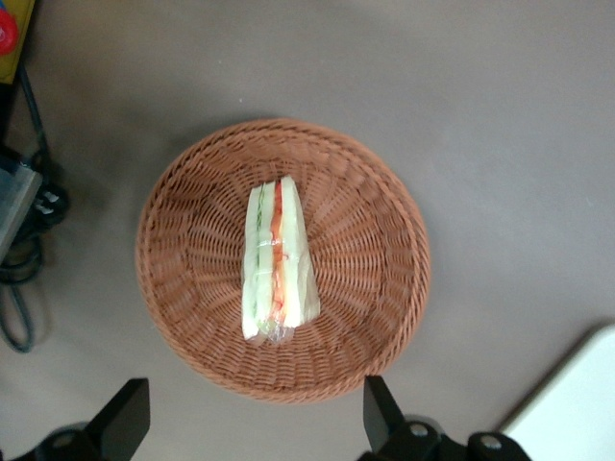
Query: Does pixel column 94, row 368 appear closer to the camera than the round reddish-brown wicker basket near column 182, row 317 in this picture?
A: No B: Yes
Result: A
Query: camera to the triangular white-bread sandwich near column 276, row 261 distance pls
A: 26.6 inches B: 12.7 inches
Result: B
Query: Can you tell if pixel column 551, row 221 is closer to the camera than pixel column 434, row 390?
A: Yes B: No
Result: A
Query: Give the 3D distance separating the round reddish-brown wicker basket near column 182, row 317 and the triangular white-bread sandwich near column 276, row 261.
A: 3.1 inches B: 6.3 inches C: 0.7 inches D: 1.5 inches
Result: B
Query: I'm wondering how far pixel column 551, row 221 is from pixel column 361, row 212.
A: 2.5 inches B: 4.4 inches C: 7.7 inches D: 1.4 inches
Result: C
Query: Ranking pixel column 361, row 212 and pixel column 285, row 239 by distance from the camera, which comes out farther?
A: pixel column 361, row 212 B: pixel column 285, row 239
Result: A
